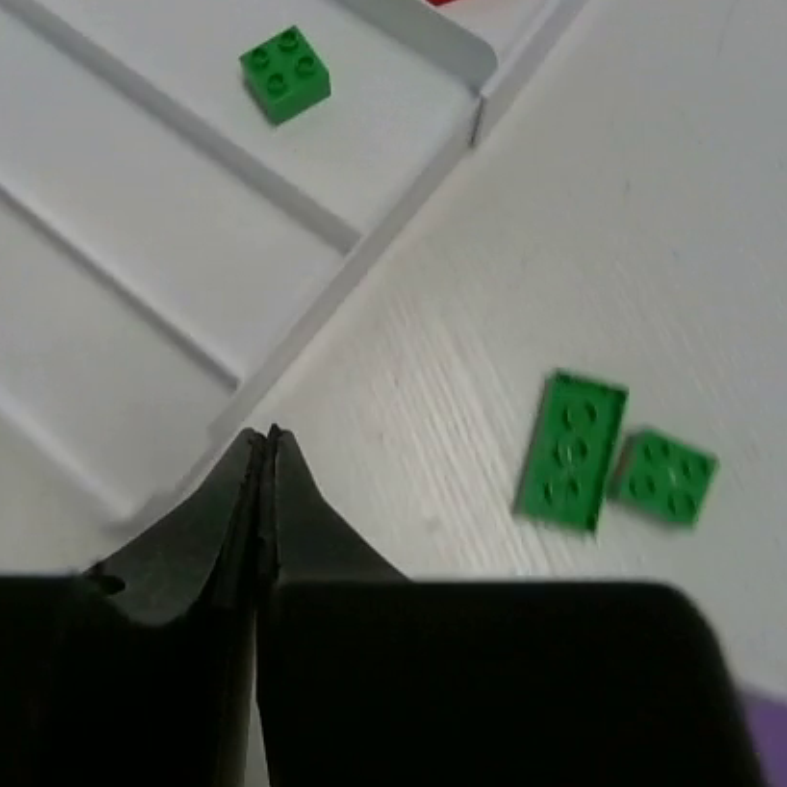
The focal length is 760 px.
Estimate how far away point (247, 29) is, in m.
0.381
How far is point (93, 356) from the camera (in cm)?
35.0
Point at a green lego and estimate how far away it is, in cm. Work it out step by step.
Location: (283, 72)
Edges: (265, 41), (305, 109)
Apparent span = √((305 - 265)² + (109 - 41)²) = 79 px
Real span ≈ 3.6 cm
Depth = focal length · real span / apparent span = 760 · 3.6 / 79 = 34.6 cm
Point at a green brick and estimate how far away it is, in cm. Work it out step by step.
Location: (664, 476)
Edges: (622, 461), (705, 495)
Apparent span = √((705 - 622)² + (495 - 461)²) = 90 px
Real span ≈ 3.5 cm
Depth = focal length · real span / apparent span = 760 · 3.5 / 90 = 29.6 cm
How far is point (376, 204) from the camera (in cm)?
35.3
